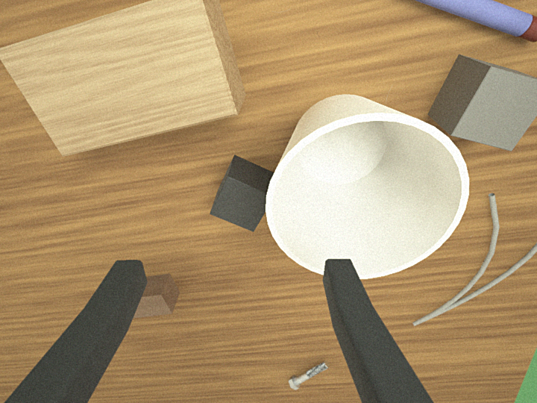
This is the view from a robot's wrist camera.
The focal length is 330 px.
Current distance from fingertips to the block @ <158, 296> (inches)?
about 7.2 inches

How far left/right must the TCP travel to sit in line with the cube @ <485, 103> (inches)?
right 4.9 inches

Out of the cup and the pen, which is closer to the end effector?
the cup

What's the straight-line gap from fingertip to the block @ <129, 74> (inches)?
about 4.4 inches

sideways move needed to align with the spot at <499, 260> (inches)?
right 8.0 inches

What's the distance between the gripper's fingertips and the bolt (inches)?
about 11.6 inches

